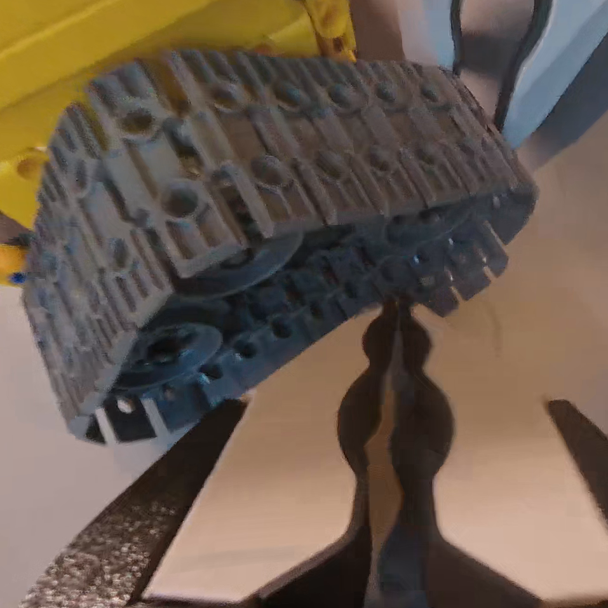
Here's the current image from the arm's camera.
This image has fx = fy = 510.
1. depth from camera for pixel (473, 528)
Roughly 66 millimeters.
2. Range to pixel (58, 387)?
Roughly 123 millimeters.
3. Compare the depth of pixel (476, 453) and pixel (505, 214). Which is farther?
Pixel (505, 214).
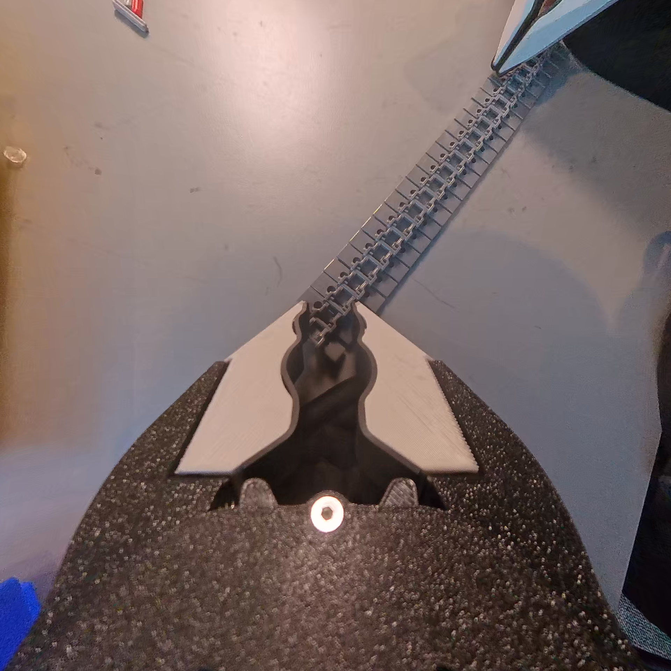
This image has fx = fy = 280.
4. depth from camera for pixel (224, 411)
Roughly 77 millimeters.
5. Range to pixel (410, 315)?
Roughly 166 millimeters.
6. Compare the depth of pixel (223, 445) and pixel (384, 70). Which is farther?
Pixel (384, 70).
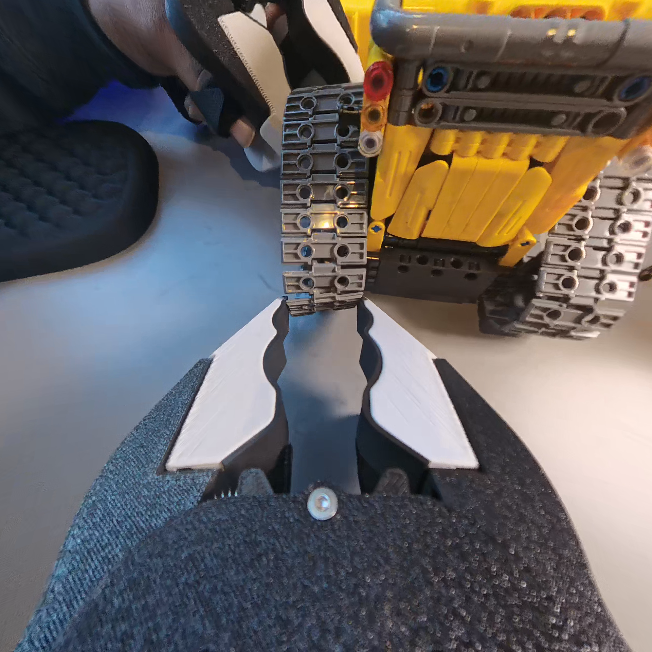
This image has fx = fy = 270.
7. depth from camera for pixel (160, 175)
Roughly 216 millimeters.
8. Range to pixel (312, 96)?
Roughly 111 millimeters.
9. Compare the depth of pixel (125, 162) and pixel (617, 617). Which is farther?
Pixel (125, 162).
